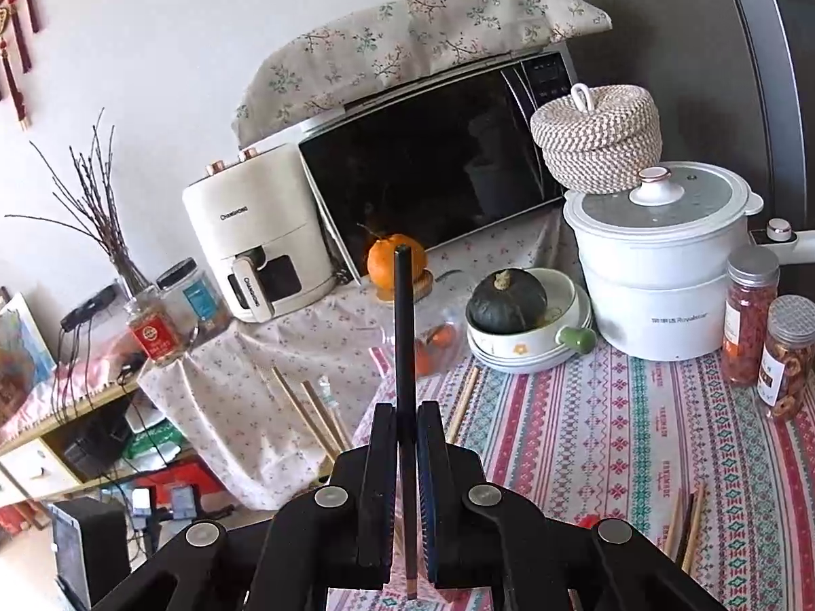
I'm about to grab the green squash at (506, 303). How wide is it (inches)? ~3.9 in
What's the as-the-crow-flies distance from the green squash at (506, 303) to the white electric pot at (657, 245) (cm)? ~20.1 cm
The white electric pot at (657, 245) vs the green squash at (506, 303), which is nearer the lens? the white electric pot
